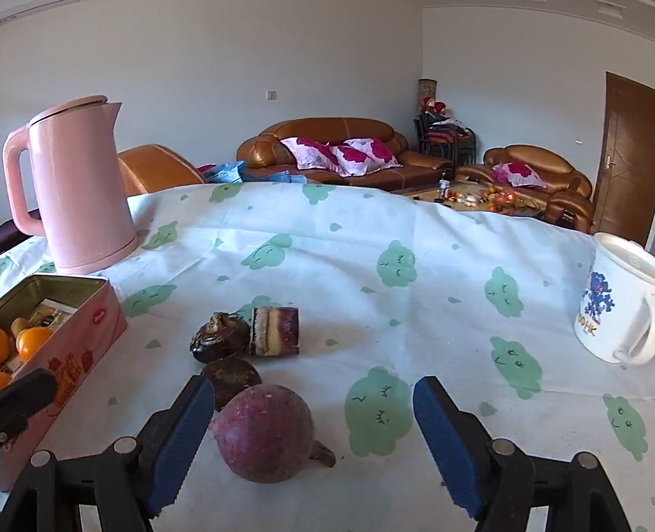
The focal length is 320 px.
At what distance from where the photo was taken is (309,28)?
2594mm

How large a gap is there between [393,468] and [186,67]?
9.181 ft

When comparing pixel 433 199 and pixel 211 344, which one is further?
pixel 433 199

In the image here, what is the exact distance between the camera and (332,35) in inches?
110.17

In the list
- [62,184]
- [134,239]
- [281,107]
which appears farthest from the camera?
[281,107]

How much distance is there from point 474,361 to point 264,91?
9.751ft

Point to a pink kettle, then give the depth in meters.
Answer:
(78, 185), 0.303 meters

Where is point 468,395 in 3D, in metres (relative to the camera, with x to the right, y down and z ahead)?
(0.095, 0.085, 0.188)

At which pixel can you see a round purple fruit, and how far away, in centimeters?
[264, 432], 12.5 centimeters

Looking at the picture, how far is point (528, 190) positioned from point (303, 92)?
2.396 m

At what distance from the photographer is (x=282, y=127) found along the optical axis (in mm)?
2620

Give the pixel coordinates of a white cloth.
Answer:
[414,301]

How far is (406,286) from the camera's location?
0.313 metres

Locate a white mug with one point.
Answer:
(621, 301)

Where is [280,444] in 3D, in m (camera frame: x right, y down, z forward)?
(-0.020, 0.078, 0.125)

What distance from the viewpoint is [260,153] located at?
2419 mm

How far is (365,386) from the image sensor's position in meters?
0.200

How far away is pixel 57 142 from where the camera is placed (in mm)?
266

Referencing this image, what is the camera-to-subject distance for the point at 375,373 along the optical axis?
210 mm

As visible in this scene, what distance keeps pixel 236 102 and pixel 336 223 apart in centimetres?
260.4

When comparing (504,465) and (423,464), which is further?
(423,464)

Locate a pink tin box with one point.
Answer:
(62,353)
